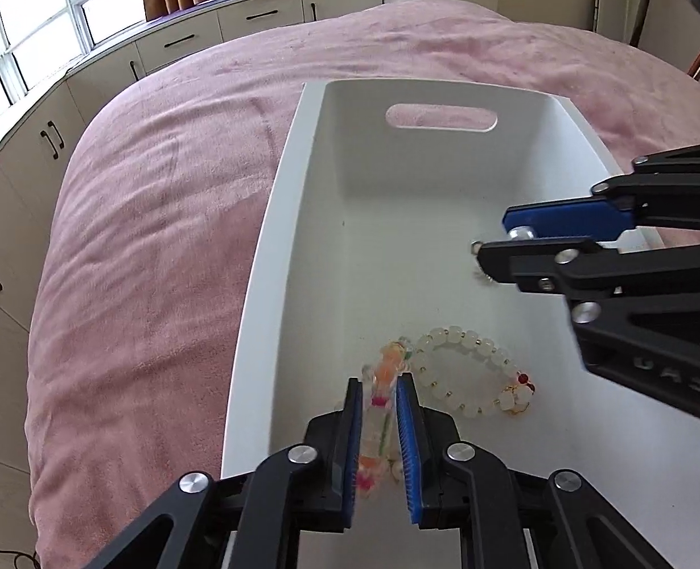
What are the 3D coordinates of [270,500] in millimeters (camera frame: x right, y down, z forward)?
(-17, 44, 60)

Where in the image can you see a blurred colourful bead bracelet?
(382, 408)

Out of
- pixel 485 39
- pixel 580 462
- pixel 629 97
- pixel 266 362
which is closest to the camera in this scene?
pixel 266 362

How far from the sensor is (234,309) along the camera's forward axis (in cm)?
21.6

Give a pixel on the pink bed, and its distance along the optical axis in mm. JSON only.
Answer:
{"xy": [143, 249], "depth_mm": 253}

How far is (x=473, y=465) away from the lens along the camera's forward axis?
0.226 feet

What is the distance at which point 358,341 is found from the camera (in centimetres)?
20.7

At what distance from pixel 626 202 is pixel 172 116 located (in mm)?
471

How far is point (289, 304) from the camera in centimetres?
11.8

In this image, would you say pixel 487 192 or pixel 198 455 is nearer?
pixel 198 455

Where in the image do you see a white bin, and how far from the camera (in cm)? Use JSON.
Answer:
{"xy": [279, 260], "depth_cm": 12.1}

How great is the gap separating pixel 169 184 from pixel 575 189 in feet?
1.100

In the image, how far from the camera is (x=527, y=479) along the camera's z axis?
6.6cm

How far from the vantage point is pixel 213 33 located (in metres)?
1.090

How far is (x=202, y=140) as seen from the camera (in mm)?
334

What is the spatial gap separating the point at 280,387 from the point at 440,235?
184mm

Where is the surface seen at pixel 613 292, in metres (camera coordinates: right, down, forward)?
(0.069, 0.001, 0.073)

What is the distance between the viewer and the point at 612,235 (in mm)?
105

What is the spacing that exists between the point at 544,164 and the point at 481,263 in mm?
140

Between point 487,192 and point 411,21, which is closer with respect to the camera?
point 487,192

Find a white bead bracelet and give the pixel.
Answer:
[461,368]
